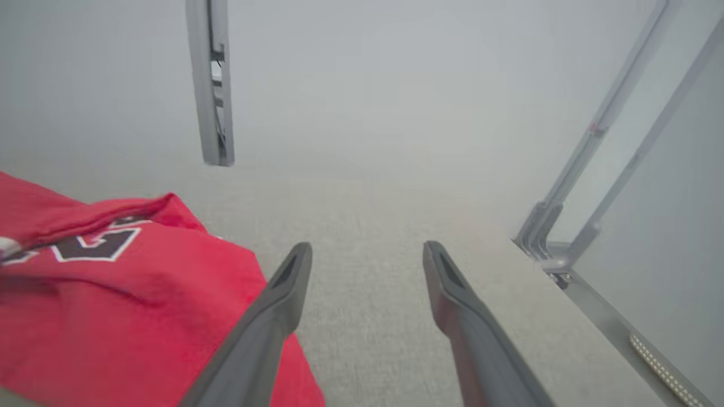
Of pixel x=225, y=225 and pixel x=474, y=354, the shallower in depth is pixel x=474, y=354.
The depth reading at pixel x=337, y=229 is 305 millimeters.
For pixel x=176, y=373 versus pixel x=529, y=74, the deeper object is pixel x=529, y=74.
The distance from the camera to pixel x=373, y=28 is 576 millimeters.
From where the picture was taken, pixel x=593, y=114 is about 751 millimeters away.
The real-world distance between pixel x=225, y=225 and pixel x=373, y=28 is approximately 515 millimeters.
